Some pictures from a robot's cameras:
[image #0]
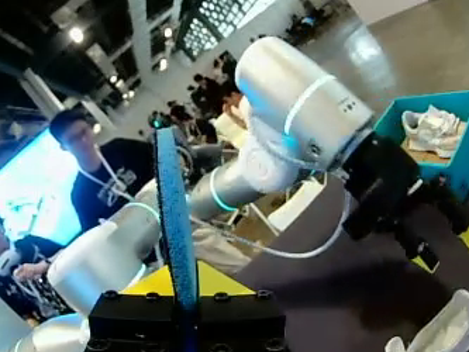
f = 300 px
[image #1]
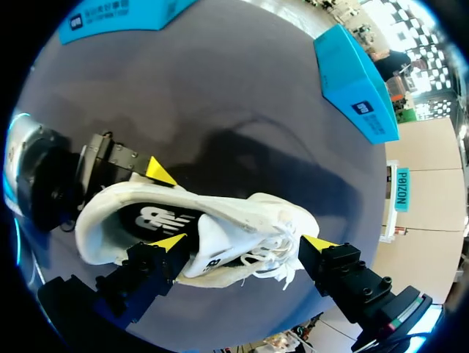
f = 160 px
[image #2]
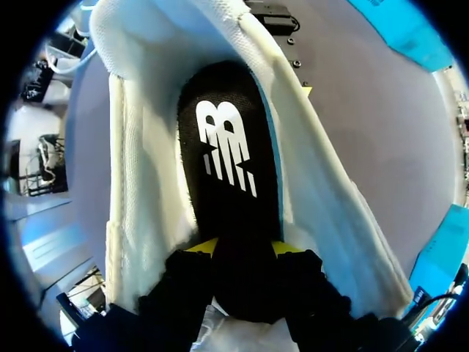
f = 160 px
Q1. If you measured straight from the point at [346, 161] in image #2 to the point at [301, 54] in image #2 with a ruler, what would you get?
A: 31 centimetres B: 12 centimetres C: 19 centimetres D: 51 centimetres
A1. B

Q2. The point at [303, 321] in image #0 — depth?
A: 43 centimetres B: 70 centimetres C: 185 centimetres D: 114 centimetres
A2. B

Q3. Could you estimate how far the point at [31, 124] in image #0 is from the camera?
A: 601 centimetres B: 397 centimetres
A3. A

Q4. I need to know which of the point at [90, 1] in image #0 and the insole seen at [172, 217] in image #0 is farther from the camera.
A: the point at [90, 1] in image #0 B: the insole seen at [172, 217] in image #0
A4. A

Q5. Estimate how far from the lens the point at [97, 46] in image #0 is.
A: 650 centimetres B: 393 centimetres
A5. A

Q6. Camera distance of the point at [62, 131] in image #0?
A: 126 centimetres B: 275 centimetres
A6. A

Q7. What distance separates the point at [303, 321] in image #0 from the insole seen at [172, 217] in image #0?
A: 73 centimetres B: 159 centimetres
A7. A

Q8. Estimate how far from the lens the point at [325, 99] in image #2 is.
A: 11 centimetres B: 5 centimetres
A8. A

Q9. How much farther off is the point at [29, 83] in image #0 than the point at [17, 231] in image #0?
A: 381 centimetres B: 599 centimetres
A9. A

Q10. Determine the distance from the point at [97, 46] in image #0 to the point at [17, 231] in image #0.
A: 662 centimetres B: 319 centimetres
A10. A

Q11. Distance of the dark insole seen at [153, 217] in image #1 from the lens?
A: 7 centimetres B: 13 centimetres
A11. B

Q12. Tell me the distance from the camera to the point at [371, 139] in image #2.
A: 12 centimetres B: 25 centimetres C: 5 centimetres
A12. A

